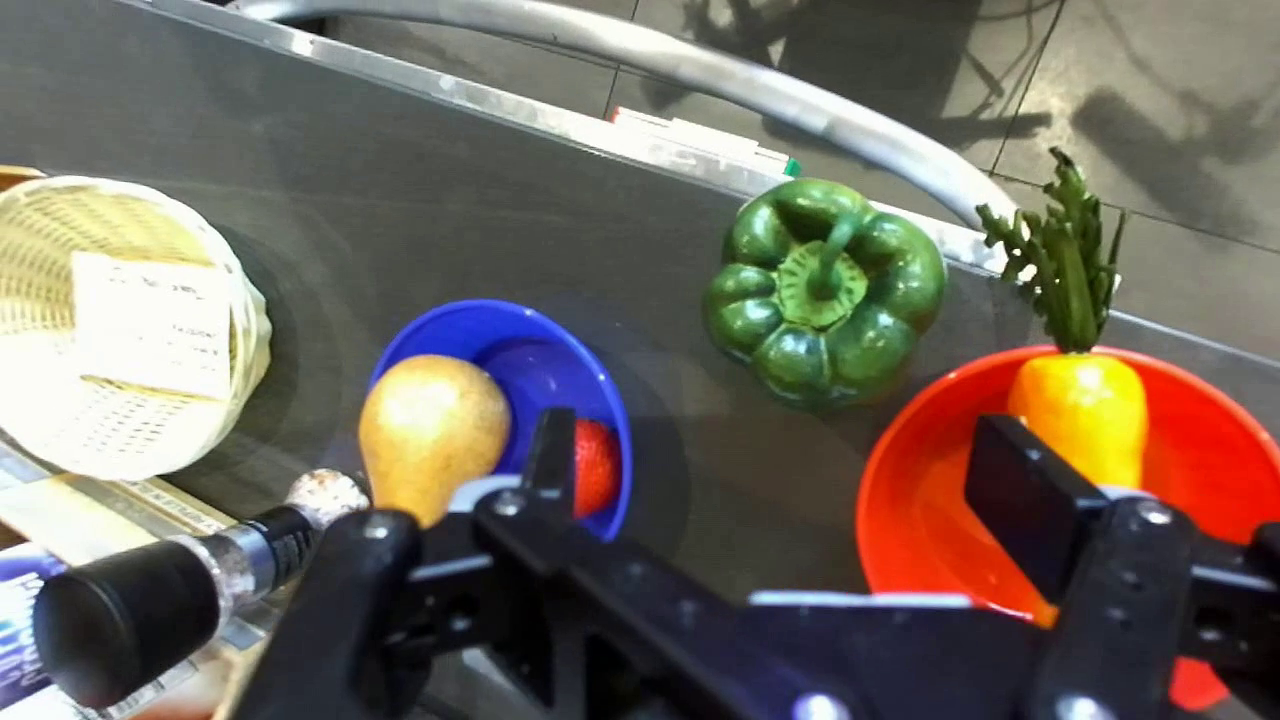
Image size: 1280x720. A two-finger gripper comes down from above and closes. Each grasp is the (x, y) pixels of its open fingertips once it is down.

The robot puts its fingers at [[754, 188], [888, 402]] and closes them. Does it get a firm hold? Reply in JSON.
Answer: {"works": true}

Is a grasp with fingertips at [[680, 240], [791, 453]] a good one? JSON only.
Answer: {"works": false, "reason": "slips"}

